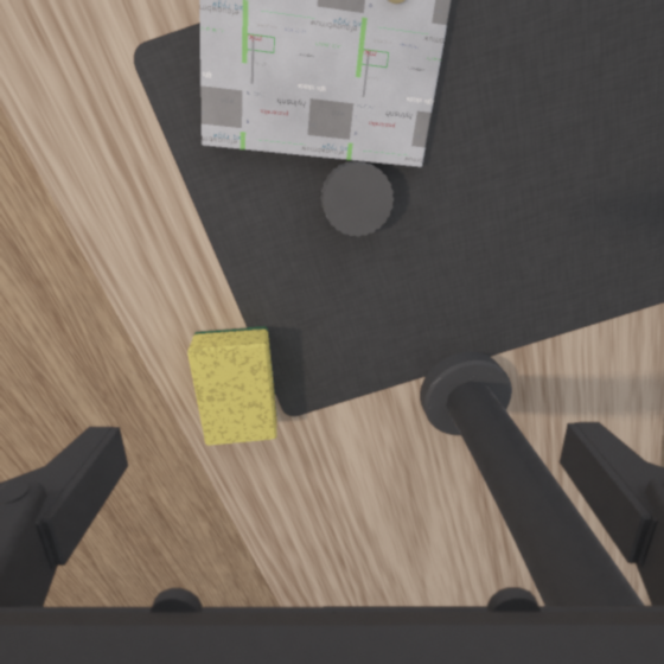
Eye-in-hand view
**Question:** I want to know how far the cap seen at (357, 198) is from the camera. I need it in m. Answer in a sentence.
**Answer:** The camera sees the cap seen at (357, 198) at a depth of 0.365 m.

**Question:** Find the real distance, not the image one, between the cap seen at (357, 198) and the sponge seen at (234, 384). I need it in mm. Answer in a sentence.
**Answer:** Taking depth into account, the cap seen at (357, 198) and the sponge seen at (234, 384) are 188 mm apart.

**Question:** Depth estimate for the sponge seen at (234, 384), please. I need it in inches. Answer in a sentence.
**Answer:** Relative to the camera, the sponge seen at (234, 384) sits at a depth of 16.0 in.

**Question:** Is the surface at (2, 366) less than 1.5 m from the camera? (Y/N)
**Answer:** Y.

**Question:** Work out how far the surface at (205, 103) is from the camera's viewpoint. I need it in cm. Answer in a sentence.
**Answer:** The surface at (205, 103) sits 33.4 cm from the camera.

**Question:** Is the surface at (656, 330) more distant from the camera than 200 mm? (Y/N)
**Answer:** Y.

